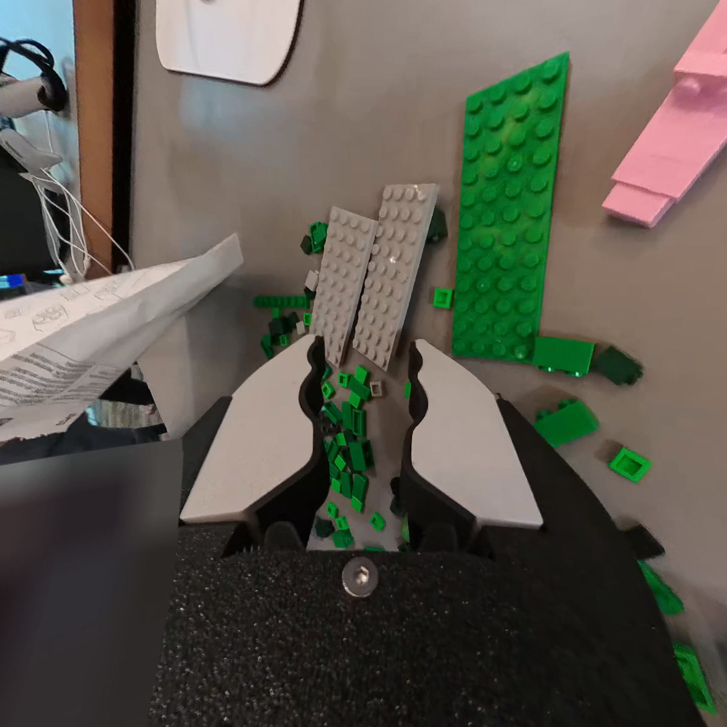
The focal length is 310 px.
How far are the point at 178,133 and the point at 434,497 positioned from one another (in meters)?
0.382

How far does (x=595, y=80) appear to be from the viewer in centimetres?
9.3

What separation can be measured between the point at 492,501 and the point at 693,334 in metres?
0.078

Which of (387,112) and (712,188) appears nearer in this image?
(712,188)

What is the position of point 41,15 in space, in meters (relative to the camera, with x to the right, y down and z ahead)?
(-0.420, -0.454, 0.402)

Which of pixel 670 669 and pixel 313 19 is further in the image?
pixel 313 19

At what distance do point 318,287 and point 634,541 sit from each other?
0.170m

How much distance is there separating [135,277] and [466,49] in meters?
0.176

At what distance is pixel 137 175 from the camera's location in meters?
0.383

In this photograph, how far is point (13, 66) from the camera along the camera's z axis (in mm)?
521

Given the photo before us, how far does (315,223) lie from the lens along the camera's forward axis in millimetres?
178

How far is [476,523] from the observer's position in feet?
0.200

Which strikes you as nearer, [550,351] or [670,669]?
[670,669]

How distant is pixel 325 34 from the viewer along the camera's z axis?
159mm

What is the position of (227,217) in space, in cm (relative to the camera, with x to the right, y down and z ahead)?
(-11.1, -11.9, 25.1)

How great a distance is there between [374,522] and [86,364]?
173 mm

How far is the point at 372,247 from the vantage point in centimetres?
15.0

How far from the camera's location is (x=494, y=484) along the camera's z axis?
68 millimetres

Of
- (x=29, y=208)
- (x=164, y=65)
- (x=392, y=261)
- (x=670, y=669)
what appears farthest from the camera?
(x=29, y=208)

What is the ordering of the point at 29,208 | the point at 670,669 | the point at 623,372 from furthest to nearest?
the point at 29,208 > the point at 623,372 > the point at 670,669

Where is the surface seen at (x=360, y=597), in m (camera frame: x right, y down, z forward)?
(0.000, 0.036, 0.048)

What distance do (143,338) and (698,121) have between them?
233 millimetres

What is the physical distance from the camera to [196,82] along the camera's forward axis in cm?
25.4
